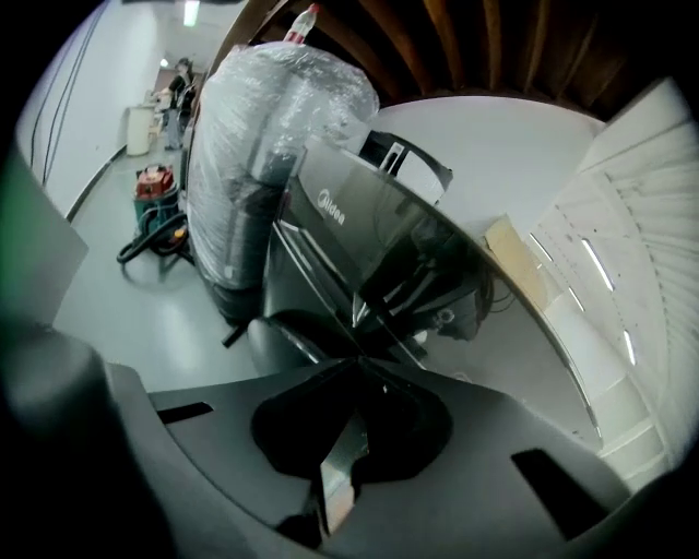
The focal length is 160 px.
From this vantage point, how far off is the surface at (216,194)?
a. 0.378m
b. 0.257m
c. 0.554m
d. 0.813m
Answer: a
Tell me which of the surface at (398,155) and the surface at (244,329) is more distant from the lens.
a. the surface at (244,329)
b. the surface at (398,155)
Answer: b
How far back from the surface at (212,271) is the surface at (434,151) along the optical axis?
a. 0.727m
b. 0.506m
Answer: b
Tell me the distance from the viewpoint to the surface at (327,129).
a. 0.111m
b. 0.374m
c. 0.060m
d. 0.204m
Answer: b
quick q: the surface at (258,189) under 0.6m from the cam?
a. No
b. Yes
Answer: b
